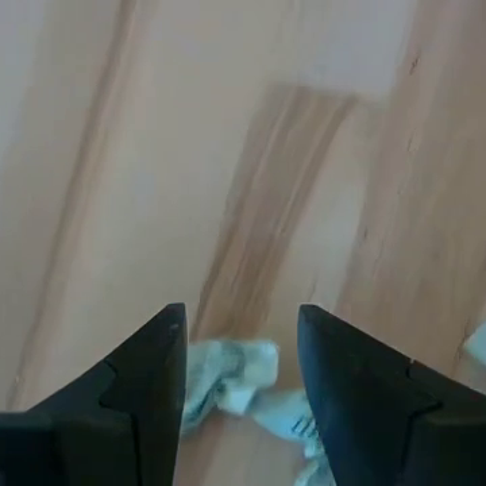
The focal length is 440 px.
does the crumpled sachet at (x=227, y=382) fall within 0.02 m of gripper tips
Nope.
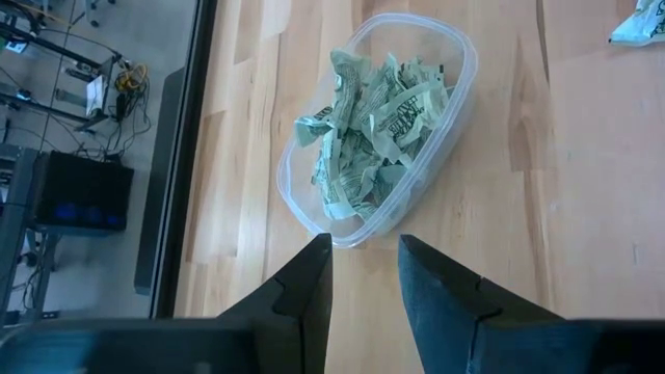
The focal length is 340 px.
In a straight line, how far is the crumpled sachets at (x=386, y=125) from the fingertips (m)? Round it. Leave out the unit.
0.11
